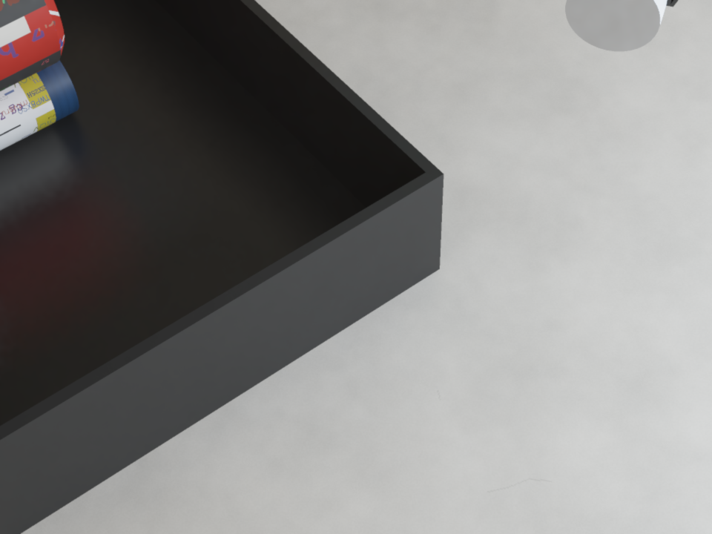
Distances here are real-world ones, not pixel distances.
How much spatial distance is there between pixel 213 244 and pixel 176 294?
37mm

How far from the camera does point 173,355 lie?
608 millimetres

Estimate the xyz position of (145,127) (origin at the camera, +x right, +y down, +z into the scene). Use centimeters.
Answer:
(-12.1, -8.0, 77.7)

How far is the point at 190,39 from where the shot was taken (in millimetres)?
821

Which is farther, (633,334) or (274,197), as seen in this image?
(274,197)

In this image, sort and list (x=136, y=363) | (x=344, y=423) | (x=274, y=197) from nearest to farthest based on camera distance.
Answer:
1. (x=136, y=363)
2. (x=344, y=423)
3. (x=274, y=197)

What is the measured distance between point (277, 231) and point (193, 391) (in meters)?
0.12

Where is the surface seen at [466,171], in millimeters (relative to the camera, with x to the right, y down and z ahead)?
(61, -53, 755)

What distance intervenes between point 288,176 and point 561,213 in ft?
0.50

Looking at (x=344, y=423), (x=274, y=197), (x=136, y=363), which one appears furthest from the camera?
(x=274, y=197)

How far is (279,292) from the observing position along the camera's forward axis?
630mm

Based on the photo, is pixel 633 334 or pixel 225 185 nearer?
pixel 633 334

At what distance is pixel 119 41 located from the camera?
2.697 feet

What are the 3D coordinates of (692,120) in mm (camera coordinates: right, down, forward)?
(193, -84, 775)

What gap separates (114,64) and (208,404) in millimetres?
255

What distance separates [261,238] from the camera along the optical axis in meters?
0.72

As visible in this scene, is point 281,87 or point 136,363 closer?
point 136,363

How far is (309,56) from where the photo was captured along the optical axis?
0.71 metres

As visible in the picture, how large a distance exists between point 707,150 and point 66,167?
1.182 ft

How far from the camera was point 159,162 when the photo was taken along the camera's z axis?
760 millimetres

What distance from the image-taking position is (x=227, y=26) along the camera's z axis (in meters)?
0.77

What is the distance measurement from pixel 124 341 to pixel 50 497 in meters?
0.10

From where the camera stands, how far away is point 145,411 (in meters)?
0.62
